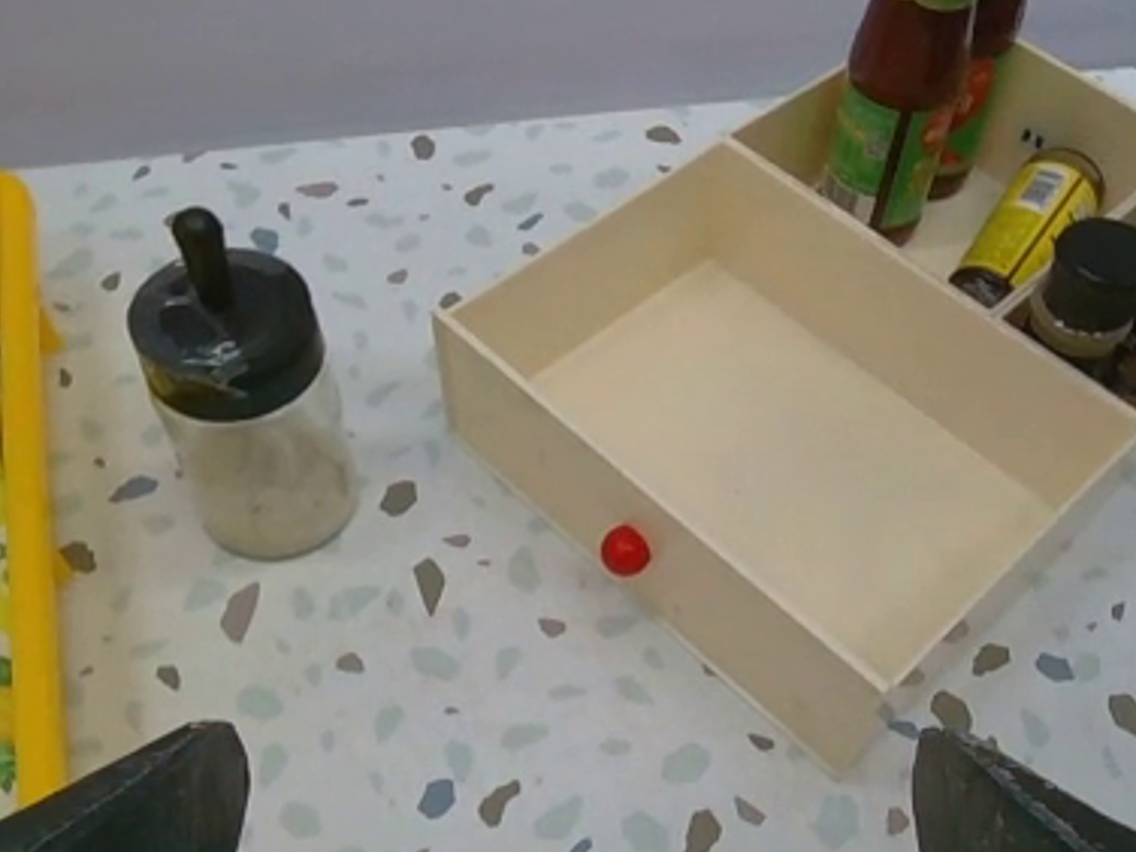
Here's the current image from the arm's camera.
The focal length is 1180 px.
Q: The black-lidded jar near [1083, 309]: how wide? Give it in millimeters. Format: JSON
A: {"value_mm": 35}
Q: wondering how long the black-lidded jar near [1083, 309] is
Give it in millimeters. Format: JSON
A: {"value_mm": 54}
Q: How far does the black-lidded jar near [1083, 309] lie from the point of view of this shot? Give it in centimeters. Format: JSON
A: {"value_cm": 44.8}
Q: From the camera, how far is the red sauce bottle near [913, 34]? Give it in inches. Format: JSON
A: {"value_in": 19.5}
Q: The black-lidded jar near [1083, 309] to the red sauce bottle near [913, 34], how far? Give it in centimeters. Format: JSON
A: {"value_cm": 14.5}
